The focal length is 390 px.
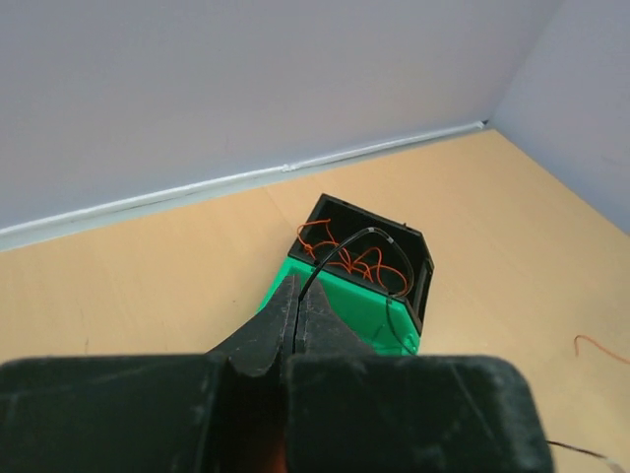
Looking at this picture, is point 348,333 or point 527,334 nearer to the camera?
point 348,333

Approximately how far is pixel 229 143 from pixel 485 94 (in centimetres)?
59.0

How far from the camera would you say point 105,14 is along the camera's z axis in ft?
1.196

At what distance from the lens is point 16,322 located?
39.9 cm

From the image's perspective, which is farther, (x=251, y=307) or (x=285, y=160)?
(x=285, y=160)

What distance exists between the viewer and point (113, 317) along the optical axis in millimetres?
424

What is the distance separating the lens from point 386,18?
1.777 ft

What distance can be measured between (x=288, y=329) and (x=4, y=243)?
52.1cm

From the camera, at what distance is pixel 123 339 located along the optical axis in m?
0.411

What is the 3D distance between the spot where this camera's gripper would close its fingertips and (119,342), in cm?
34.3

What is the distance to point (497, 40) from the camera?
712 millimetres

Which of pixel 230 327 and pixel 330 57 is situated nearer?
pixel 230 327

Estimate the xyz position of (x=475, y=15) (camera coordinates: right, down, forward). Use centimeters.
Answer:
(26.2, -37.6, 63.2)

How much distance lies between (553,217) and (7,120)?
824 mm

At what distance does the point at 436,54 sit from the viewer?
0.654 metres

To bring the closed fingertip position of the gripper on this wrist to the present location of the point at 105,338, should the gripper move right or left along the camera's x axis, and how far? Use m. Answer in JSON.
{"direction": "left", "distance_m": 0.221}

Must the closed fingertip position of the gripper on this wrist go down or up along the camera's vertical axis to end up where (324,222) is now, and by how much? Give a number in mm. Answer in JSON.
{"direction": "up", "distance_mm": 41}

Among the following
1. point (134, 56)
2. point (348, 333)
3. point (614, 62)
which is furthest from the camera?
point (614, 62)

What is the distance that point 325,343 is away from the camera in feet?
0.271

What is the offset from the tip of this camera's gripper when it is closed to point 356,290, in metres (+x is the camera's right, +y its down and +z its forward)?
(0.048, 0.036, 0.269)

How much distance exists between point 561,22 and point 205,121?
71.9 cm

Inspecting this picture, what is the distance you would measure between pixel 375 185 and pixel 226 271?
0.307 m

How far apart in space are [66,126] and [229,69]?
197 mm

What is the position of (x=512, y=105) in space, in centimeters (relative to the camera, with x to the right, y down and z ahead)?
(44.3, -31.0, 87.1)

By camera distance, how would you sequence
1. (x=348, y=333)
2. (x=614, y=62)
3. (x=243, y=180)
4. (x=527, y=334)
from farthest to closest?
(x=614, y=62)
(x=243, y=180)
(x=527, y=334)
(x=348, y=333)

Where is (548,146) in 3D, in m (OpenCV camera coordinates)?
(0.503, -0.208, 0.831)

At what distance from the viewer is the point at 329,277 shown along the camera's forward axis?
422 millimetres
